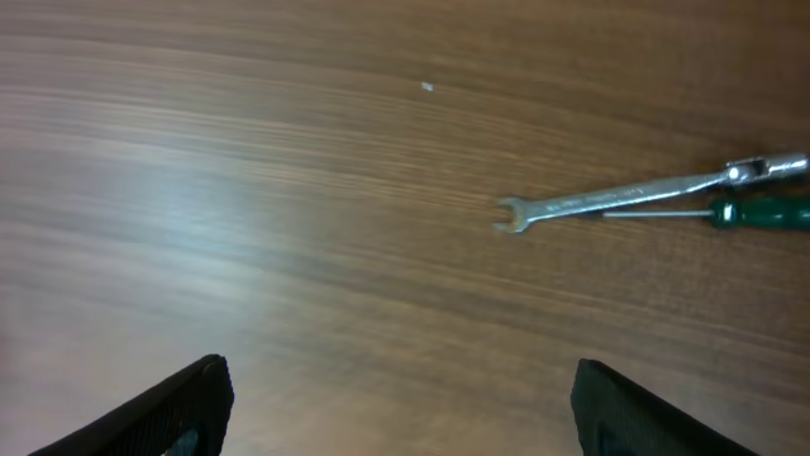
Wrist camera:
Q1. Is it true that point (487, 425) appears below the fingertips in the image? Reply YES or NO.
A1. YES.

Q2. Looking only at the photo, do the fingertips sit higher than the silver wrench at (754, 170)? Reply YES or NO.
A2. NO.

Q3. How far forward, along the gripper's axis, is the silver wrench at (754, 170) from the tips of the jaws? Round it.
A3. 13 centimetres.

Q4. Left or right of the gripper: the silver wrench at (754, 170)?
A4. Right.

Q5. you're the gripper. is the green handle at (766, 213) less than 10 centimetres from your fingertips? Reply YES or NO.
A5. NO.

